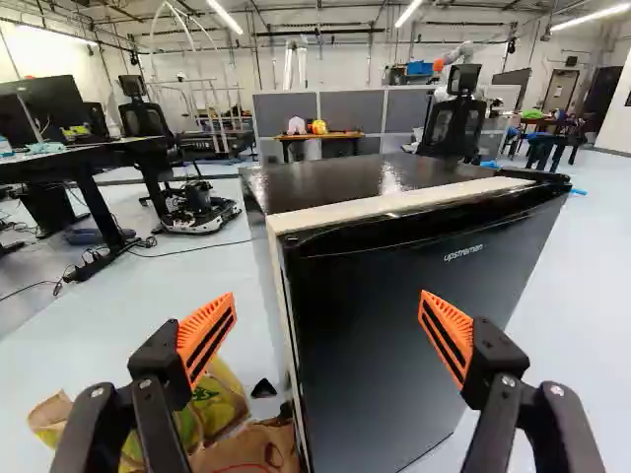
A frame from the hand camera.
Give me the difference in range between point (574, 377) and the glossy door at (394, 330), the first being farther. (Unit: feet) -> Depth difference is 1.8 feet.
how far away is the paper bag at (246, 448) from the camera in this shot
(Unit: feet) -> Roughly 1.6 feet from the viewpoint.
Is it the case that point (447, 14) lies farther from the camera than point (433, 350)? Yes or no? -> Yes.
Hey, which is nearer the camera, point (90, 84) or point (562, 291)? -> Going with point (562, 291).
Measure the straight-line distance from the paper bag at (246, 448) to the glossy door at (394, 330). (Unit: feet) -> It's about 1.4 feet.
